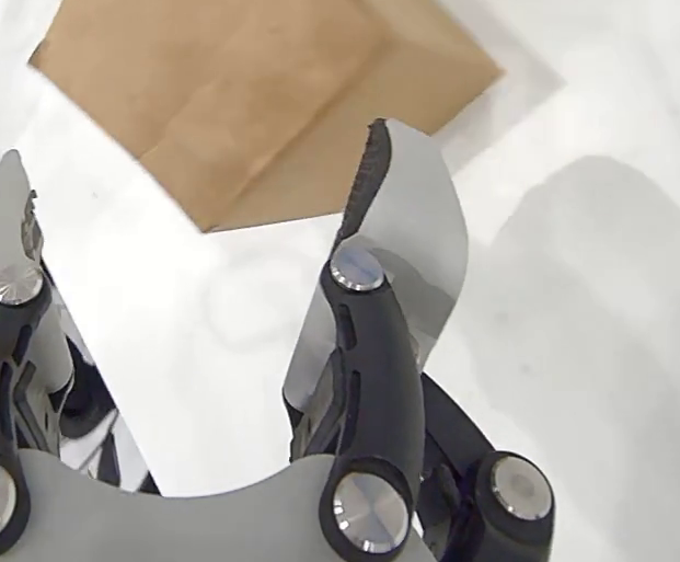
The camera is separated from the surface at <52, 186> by 14 inches.
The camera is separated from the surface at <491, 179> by 7 inches.
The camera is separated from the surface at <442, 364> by 8 inches.
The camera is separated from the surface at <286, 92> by 5 inches.
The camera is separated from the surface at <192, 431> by 12 inches.
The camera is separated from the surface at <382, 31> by 5 inches.
